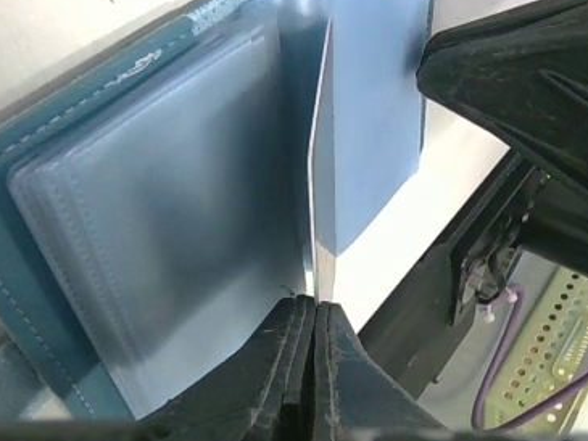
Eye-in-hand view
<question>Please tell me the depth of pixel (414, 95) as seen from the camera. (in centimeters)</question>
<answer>20.8</answer>
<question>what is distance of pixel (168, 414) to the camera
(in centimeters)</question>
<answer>8.0</answer>
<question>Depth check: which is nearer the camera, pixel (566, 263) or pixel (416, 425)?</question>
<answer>pixel (416, 425)</answer>
